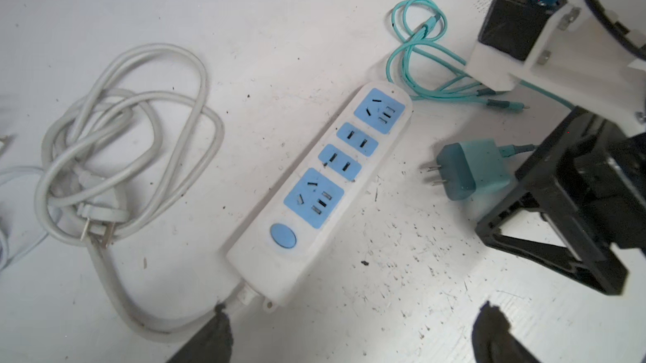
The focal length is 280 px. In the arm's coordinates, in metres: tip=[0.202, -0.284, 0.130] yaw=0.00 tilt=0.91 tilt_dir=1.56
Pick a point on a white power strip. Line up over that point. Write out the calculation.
White power strip: pixel (274, 252)
Spot straight below the gripper: (344, 316)
Gap right in the image ≈ -0.048 m
Gap up in the image ≈ 0.038 m
Image right, in the arm's axes = (cos(yaw), sin(yaw)) = (cos(0.00), sin(0.00)) = (1.000, 0.000)
Image up, in the arm's axes = (-sin(yaw), cos(yaw)) = (0.000, 1.000)
Move = gap right × image right + gap up × image up = -0.048 × (1.000, 0.000) + 0.038 × (0.000, 1.000) = (-0.048, 0.038) m
Target = tip + move = (0.202, -0.284) + (-0.048, 0.038) = (0.154, -0.246) m
Distance to move = √((-0.048)² + 0.038²) = 0.061 m
Lined up to begin with (within 0.02 m)? 0.061 ≥ 0.02, so no
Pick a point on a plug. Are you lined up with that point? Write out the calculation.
Plug: pixel (470, 163)
Spot straight below the gripper: (344, 316)
Gap right in the image ≈ 0.102 m
Gap up in the image ≈ 0.102 m
Image right, in the arm's axes = (cos(yaw), sin(yaw)) = (cos(0.00), sin(0.00)) = (1.000, 0.000)
Image up, in the arm's axes = (-sin(yaw), cos(yaw)) = (0.000, 1.000)
Move = gap right × image right + gap up × image up = 0.102 × (1.000, 0.000) + 0.102 × (0.000, 1.000) = (0.102, 0.102) m
Target = tip + move = (0.202, -0.284) + (0.102, 0.102) = (0.304, -0.182) m
Distance to move = √(0.102² + 0.102²) = 0.144 m
Lined up (within 0.02 m)? 0.144 ≥ 0.02, so no
